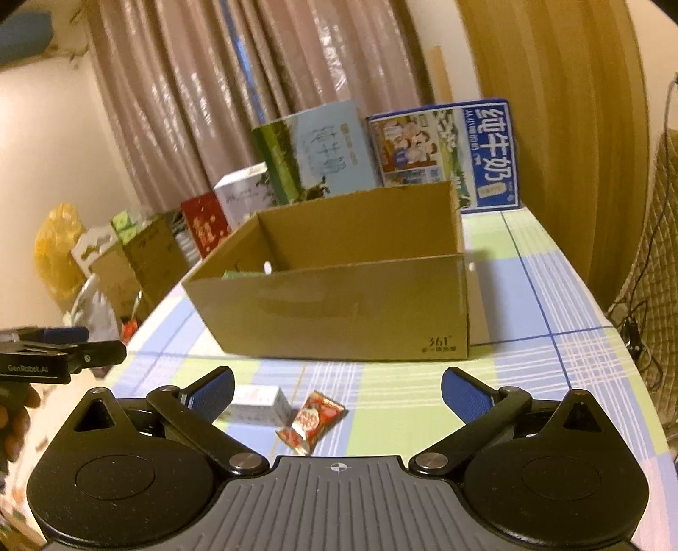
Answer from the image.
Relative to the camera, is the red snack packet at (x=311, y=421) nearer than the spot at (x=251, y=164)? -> Yes.
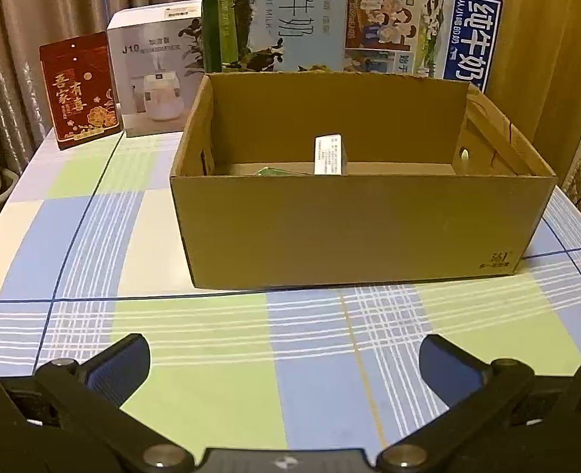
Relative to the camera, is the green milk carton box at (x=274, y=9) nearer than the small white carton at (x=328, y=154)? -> No.
